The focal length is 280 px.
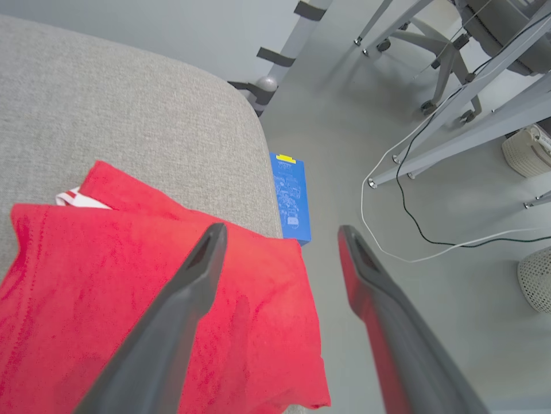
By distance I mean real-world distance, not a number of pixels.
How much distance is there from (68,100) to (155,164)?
85mm

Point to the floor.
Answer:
(364, 144)

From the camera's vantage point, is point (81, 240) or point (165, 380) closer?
point (165, 380)

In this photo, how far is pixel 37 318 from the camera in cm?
14.6

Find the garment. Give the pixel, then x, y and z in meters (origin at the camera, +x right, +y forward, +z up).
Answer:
[134,299], at (-0.088, 0.173, -0.058)

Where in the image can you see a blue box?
[290,196]

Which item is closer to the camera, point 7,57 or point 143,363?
point 143,363

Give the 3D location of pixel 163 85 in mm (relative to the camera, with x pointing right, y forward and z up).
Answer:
(-116, 288, 126)

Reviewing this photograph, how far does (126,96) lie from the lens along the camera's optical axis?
255 millimetres

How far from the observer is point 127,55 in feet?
0.935

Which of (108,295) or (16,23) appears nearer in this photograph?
(108,295)

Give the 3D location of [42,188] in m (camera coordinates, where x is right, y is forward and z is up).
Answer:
(-0.162, 0.188, 0.013)

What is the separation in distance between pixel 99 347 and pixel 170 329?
0.125 m

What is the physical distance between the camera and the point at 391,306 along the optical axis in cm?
7.3

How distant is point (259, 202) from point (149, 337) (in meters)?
0.238

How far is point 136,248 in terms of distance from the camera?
0.183 metres

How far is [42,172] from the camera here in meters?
0.192

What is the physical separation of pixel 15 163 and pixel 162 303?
19.5cm

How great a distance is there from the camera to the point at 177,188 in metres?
0.247

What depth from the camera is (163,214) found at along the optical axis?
211mm
